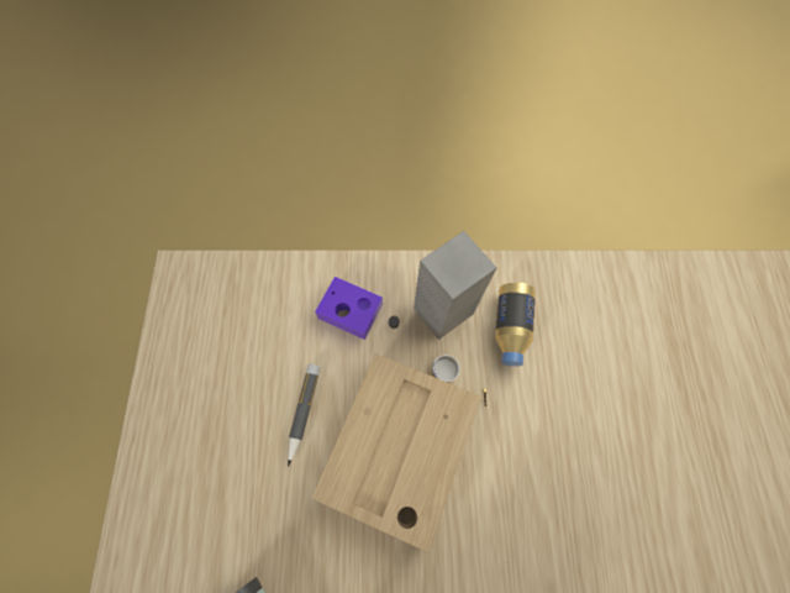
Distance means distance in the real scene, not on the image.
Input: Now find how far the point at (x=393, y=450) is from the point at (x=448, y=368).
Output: 0.152 m
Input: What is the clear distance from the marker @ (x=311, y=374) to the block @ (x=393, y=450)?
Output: 0.051 m
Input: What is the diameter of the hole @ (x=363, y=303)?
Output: 0.020 m
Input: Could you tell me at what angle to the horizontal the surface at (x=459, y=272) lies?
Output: 0°
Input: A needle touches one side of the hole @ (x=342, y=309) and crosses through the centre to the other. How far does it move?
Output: 0.023 m
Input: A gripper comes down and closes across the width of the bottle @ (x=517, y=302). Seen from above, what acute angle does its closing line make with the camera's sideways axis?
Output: 7°
